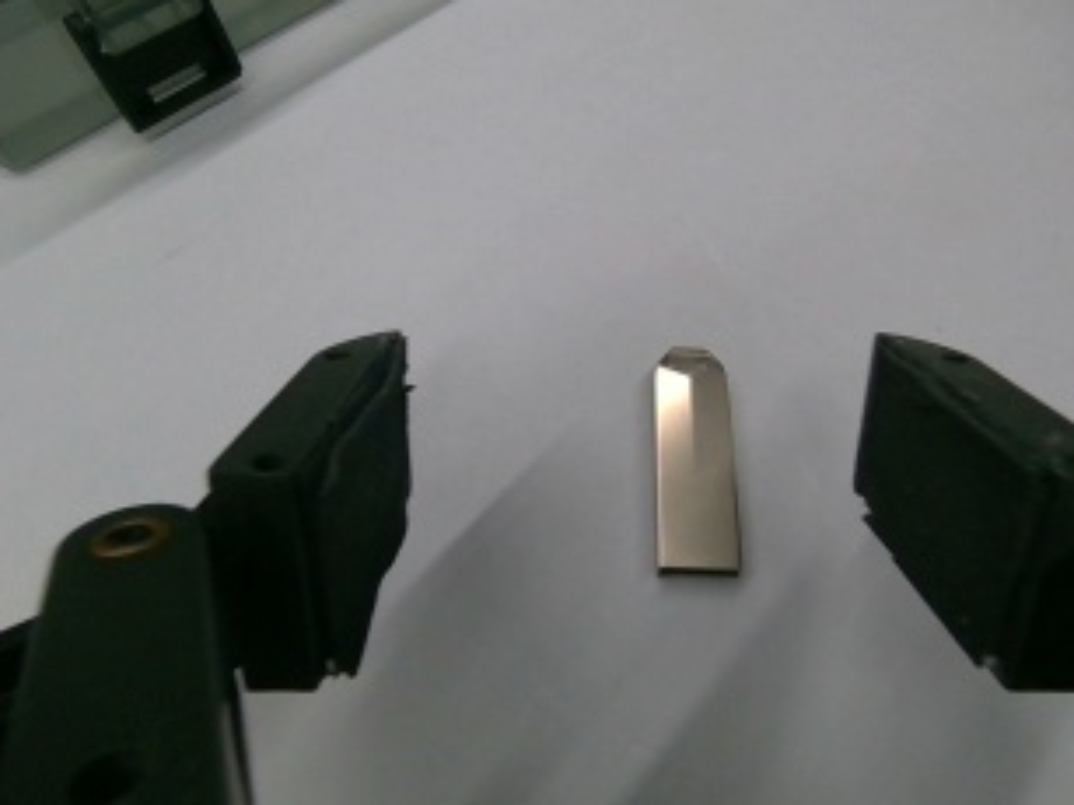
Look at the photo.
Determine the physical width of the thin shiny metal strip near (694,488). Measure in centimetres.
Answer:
1.2 centimetres.
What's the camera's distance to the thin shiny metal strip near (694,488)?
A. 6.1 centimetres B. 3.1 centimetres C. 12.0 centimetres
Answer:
C
